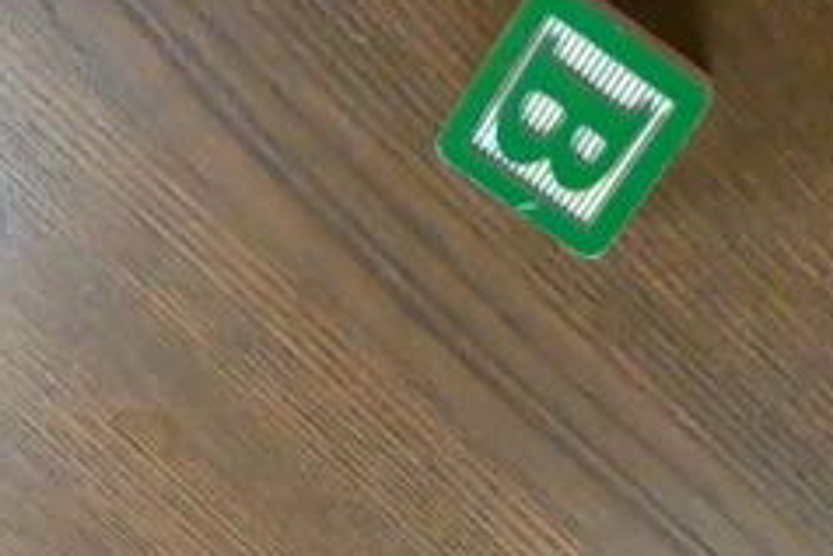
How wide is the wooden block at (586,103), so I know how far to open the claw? 3 cm
